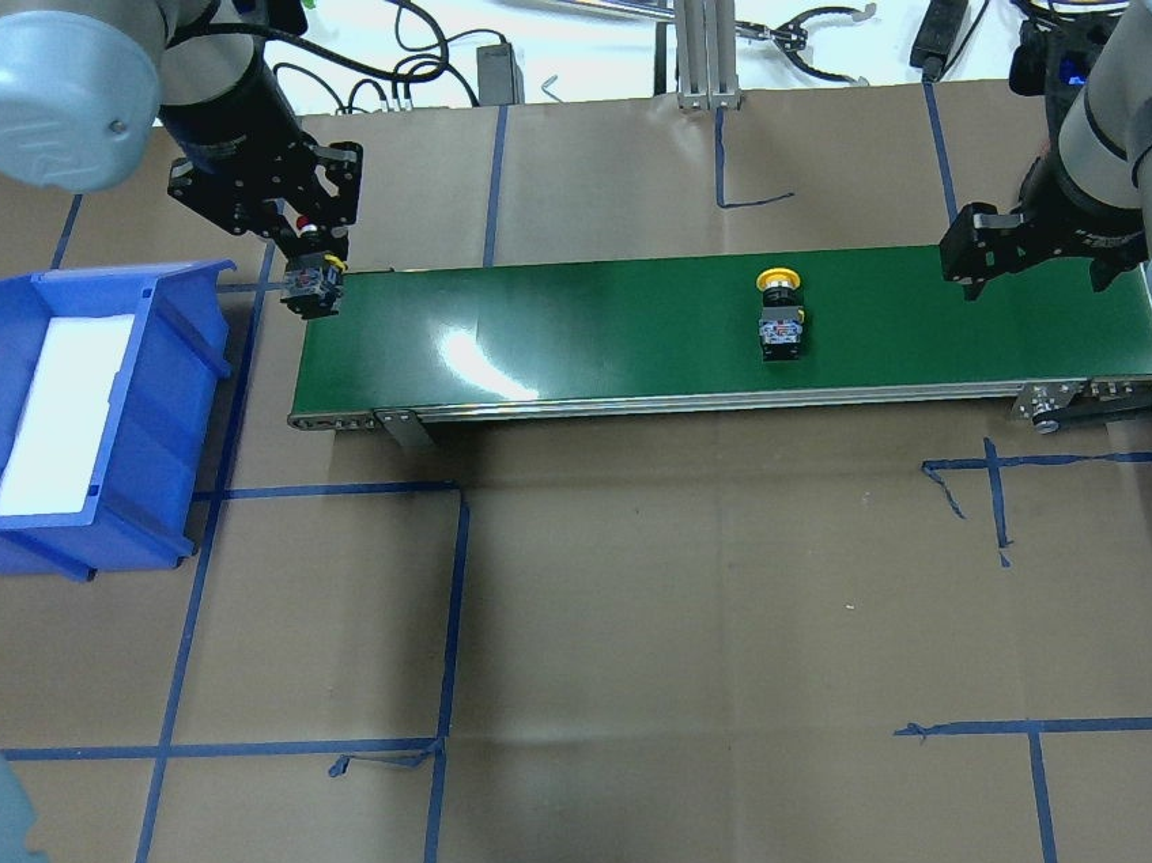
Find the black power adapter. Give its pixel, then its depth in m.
(940, 25), 1.198 m
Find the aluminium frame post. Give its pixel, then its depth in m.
(706, 29), 0.971 m
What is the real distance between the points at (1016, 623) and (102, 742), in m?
0.786
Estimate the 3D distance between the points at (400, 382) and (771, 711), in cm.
44.4
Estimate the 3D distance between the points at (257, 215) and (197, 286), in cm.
28.9
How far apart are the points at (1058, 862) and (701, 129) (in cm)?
80.5
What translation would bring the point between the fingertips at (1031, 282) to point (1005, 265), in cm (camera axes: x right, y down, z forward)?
-4.0, 0.4, -6.8
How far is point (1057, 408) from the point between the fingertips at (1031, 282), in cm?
20.4
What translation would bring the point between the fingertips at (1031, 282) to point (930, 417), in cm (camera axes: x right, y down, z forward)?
-2.3, 8.3, 20.9
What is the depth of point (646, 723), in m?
0.793
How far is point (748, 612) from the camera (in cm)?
82.8
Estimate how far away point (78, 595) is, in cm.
87.0
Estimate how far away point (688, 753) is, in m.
0.781
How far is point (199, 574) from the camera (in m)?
0.871
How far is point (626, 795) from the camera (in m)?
0.770
